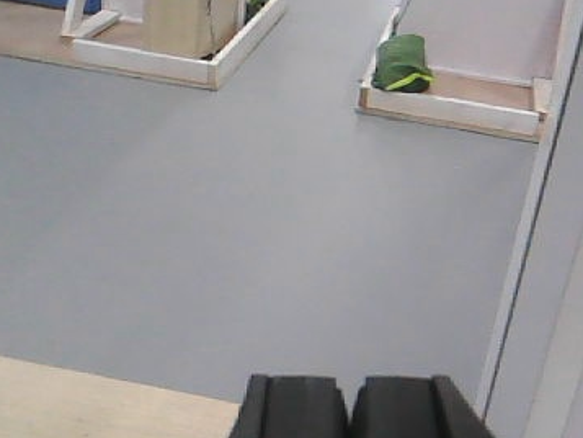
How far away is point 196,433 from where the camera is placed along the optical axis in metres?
1.416

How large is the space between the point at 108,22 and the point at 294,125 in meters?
1.086

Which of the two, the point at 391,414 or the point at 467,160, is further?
the point at 467,160

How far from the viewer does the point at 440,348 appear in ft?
5.577

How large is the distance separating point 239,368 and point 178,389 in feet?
0.437

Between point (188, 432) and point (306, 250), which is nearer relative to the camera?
point (188, 432)

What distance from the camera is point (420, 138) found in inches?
105.00

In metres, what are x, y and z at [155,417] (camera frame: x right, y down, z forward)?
(-0.239, 0.351, 1.446)

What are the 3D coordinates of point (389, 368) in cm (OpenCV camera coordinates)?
(19.9, 30.6, 163.7)

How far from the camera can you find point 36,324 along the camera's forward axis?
5.497 ft

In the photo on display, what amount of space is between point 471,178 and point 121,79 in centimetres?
129.2

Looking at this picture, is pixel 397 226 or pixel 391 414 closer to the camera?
pixel 391 414

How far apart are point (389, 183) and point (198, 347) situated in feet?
3.044

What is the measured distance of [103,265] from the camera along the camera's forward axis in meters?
1.880

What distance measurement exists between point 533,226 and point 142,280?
1392 mm

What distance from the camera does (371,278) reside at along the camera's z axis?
1910 millimetres

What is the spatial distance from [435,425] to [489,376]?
0.556 metres

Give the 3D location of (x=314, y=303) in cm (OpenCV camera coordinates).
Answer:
(5.0, 18.9, 180.8)

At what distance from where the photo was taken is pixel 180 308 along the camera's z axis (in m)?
1.759

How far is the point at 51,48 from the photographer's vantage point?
304.9cm

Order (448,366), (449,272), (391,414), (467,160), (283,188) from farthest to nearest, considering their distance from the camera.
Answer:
(467,160), (283,188), (449,272), (448,366), (391,414)

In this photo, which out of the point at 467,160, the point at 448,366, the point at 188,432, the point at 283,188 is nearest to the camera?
the point at 188,432

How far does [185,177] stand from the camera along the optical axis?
2284mm
